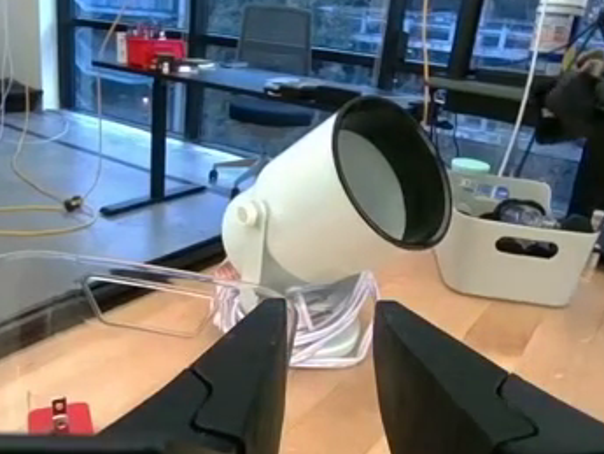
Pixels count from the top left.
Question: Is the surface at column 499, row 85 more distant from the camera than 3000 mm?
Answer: Nope.

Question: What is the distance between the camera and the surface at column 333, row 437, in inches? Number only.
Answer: 13.9

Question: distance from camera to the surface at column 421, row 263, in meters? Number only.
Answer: 0.637

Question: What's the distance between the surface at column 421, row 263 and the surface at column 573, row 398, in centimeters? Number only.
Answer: 23.7

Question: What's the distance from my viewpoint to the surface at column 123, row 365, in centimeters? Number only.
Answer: 39.5

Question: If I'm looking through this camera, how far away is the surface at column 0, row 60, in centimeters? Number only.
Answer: 473.3

